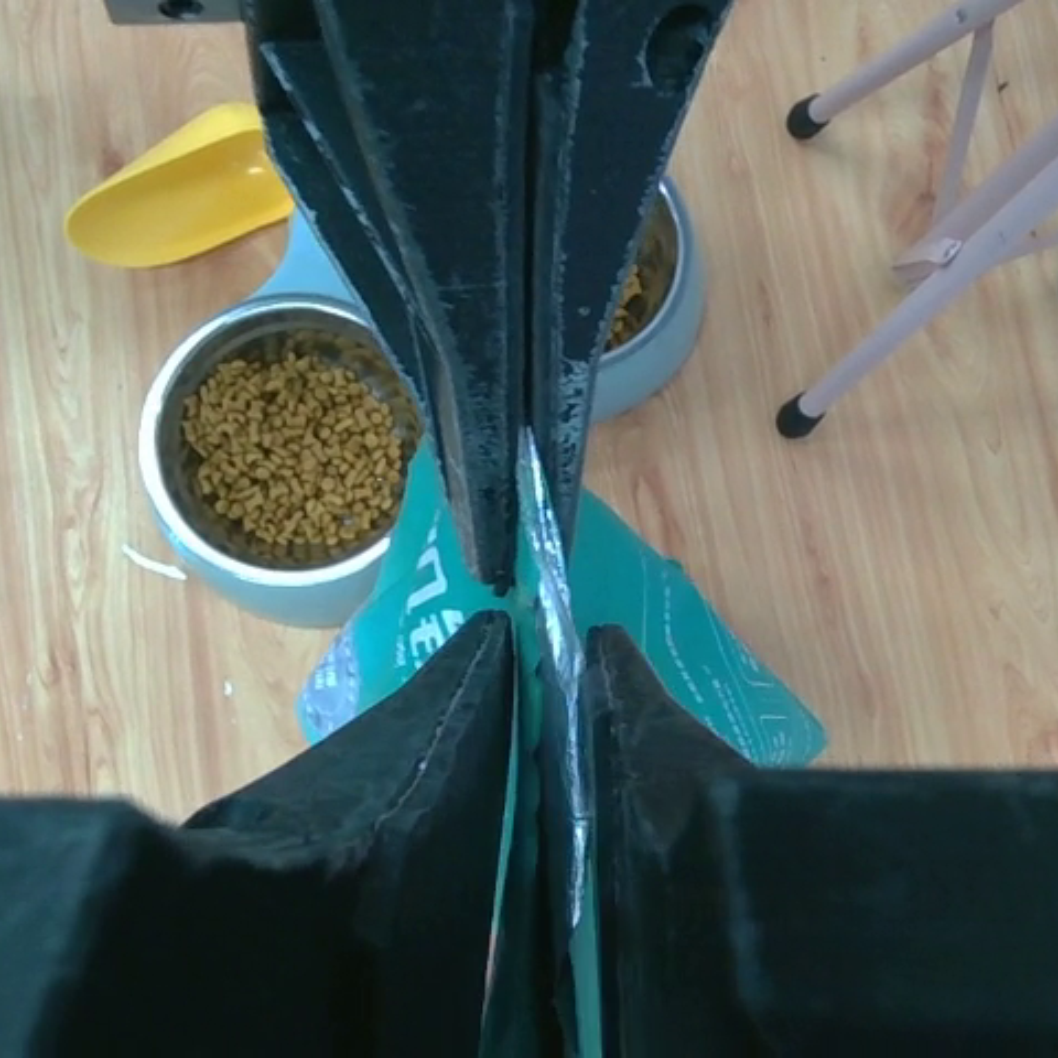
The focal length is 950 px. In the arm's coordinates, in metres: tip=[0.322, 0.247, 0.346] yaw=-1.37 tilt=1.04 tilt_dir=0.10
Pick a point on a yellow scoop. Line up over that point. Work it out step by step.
Yellow scoop: at (199, 192)
Going straight down, the gripper lands at: (545, 638)
Error right in the image ≈ -0.138 m
Error up in the image ≈ 0.226 m
Image right, in the arm's axes = (cos(yaw), sin(yaw)) = (cos(-1.37), sin(-1.37)) = (0.199, -0.980)
Image up, in the arm's axes = (-sin(yaw), cos(yaw)) = (0.980, 0.199)
Move = error right × image right + error up × image up = -0.138 × (0.199, -0.980) + 0.226 × (0.980, 0.199) = (0.194, 0.180) m
Goal = tip + move = (0.322, 0.247) + (0.194, 0.180) = (0.516, 0.427) m
Length of the move = √(0.194² + 0.180²) = 0.265 m
Lined up before the move (within 0.02 m)? 0.265 ≥ 0.02, so no
